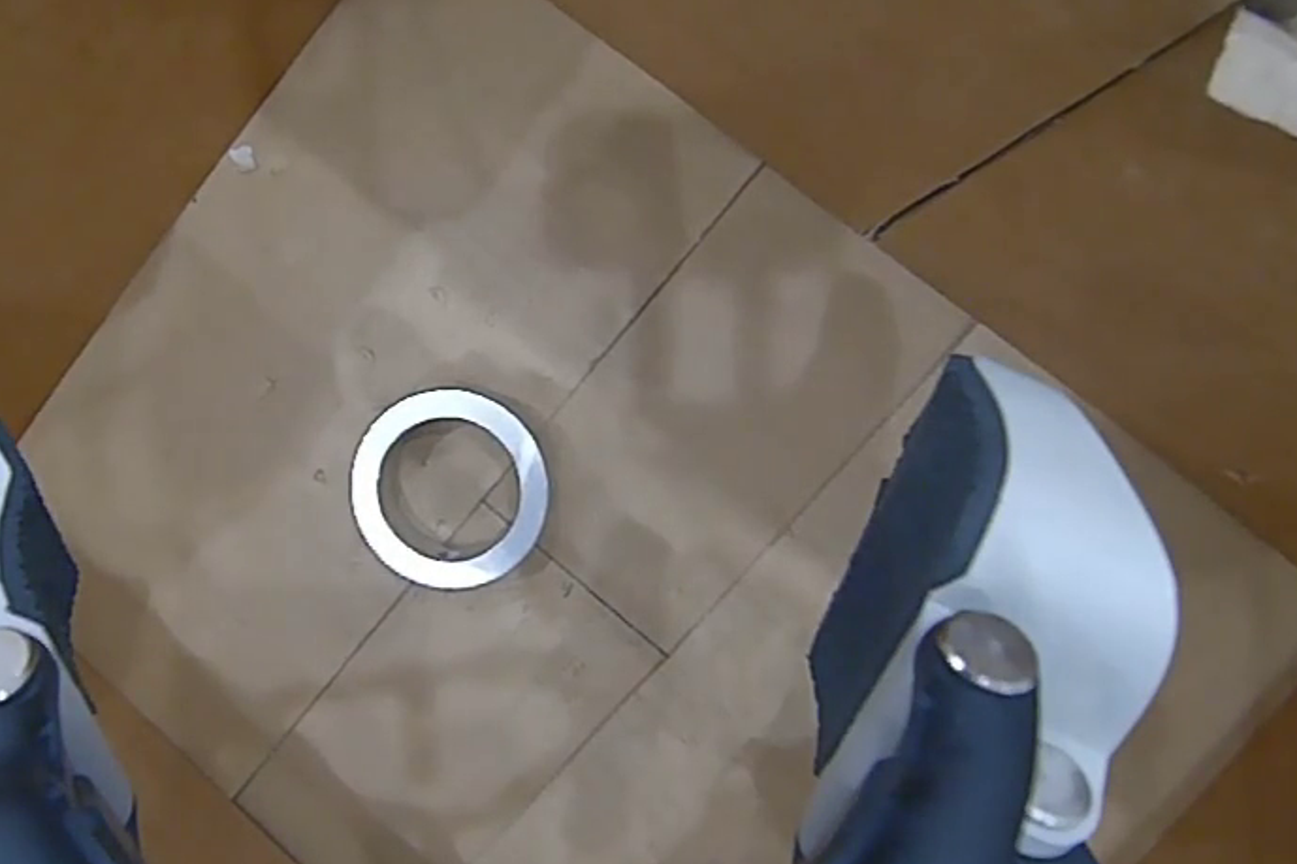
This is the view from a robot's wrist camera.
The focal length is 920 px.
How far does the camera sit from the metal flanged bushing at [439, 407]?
Approximately 23.0 cm.
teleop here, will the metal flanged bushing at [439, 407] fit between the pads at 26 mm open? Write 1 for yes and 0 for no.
0
